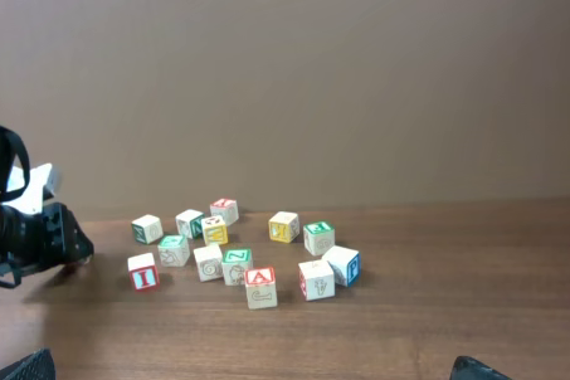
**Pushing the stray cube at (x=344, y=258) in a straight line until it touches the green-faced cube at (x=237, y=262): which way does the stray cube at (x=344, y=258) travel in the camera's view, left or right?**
Left.

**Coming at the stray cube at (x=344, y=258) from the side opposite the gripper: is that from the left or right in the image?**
Right.

